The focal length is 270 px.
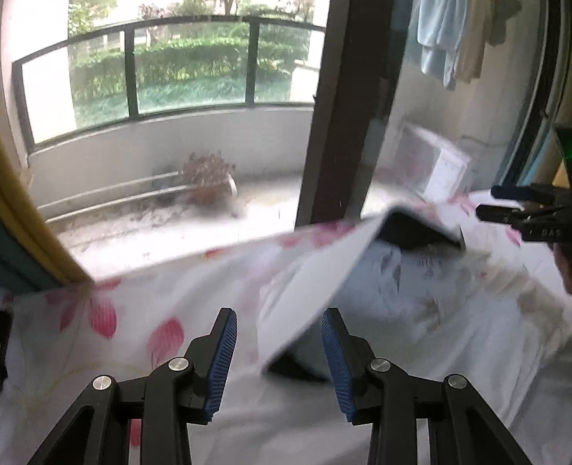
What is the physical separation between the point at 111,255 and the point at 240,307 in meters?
1.24

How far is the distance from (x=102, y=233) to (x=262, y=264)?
1.38 metres

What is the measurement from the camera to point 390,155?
2.12 metres

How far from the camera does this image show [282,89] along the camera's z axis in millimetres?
1622

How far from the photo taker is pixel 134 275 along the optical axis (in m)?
0.23

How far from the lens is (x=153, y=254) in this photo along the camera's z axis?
118.9 cm

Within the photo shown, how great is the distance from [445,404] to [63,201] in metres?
1.82

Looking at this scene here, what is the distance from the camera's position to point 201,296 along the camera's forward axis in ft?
0.74

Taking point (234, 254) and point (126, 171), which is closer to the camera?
point (234, 254)

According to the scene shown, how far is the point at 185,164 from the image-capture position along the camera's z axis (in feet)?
4.72

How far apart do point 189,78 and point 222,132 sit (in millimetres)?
407

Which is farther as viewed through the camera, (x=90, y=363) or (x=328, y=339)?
(x=90, y=363)

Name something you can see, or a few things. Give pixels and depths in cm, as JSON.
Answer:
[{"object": "potted plant", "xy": [209, 175], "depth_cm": 140.4}, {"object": "dark door post", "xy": [334, 115], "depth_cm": 27.5}, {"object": "large white garment", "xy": [411, 330], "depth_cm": 22.0}]

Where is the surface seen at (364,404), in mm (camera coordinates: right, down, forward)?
(24, 51, 64)

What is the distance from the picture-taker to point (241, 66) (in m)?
1.40

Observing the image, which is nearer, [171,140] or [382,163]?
[171,140]

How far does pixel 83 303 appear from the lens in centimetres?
19.1

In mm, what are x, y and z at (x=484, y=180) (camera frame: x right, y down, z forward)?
(1544, -421, 1613)
